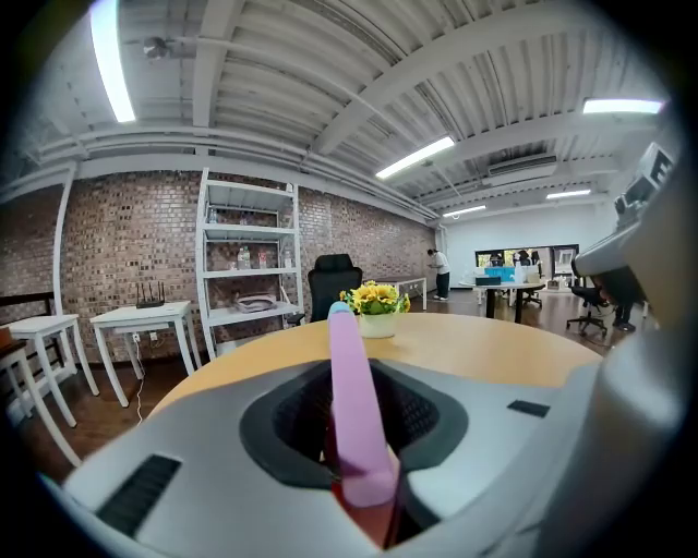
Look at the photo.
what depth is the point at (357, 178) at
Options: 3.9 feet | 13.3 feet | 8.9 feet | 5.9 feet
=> 8.9 feet
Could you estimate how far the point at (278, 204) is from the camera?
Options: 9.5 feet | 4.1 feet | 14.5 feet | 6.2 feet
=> 6.2 feet
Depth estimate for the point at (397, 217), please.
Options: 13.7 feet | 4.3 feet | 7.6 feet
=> 13.7 feet
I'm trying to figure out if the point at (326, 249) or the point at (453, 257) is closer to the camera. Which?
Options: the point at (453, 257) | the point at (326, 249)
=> the point at (326, 249)
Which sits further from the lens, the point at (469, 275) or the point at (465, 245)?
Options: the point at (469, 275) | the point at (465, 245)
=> the point at (465, 245)
